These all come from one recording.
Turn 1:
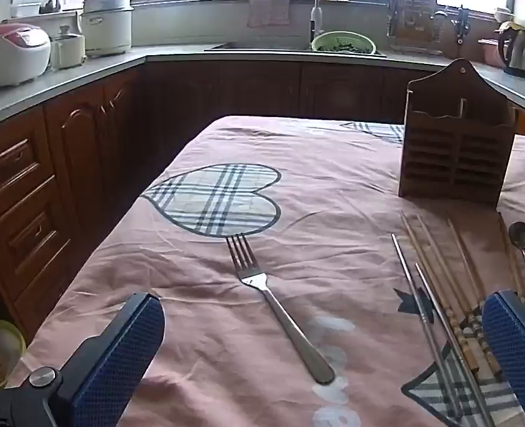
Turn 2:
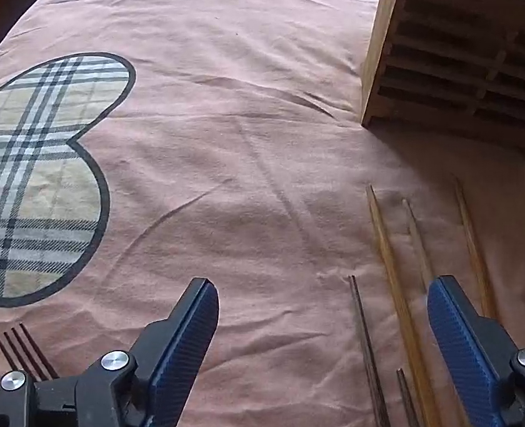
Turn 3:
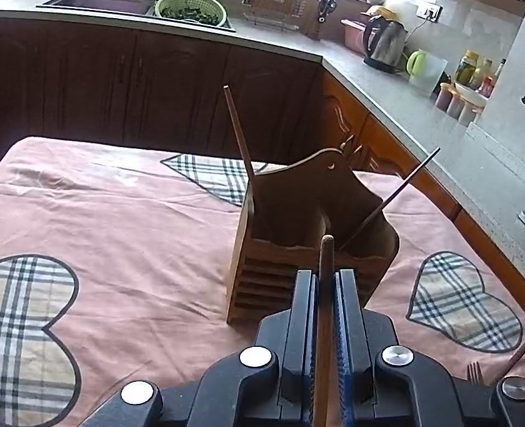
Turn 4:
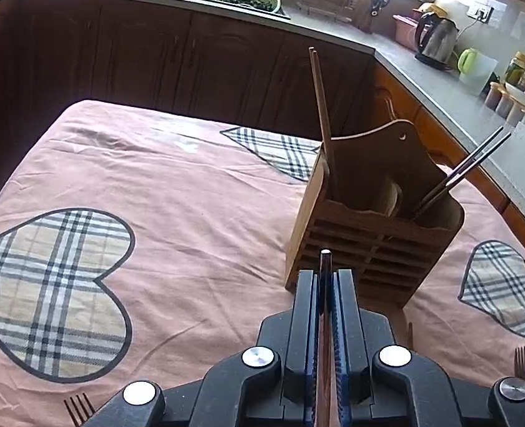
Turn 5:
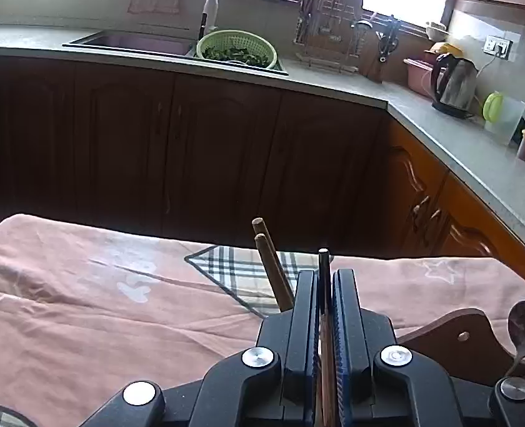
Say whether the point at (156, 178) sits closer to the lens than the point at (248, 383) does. Nope.
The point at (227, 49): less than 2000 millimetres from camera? Yep.
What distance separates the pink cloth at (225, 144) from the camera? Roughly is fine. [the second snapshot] 253 millimetres.
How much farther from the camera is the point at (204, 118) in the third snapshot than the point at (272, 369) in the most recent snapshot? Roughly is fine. 1336 millimetres.
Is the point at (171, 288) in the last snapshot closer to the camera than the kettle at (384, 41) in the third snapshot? Yep.
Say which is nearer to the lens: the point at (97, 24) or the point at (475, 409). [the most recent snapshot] The point at (475, 409).
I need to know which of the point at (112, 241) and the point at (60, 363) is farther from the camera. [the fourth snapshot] The point at (112, 241).
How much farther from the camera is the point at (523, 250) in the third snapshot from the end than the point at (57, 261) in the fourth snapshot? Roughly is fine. 255 millimetres.
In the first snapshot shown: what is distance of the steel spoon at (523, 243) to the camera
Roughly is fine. 354 millimetres.
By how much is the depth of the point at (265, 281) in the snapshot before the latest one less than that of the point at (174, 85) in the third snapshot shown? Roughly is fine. 935 millimetres.
